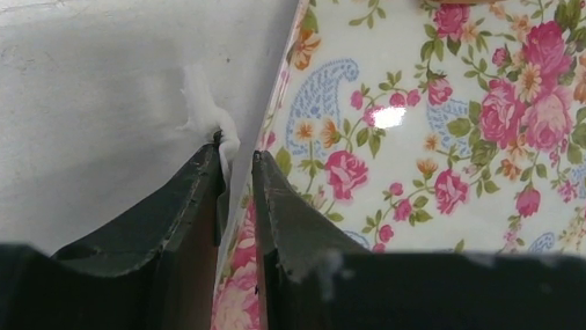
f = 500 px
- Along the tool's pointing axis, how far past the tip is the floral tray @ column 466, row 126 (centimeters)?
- Approx. 4.4 cm.
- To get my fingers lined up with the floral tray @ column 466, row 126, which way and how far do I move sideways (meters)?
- From here, 0.094 m to the right.
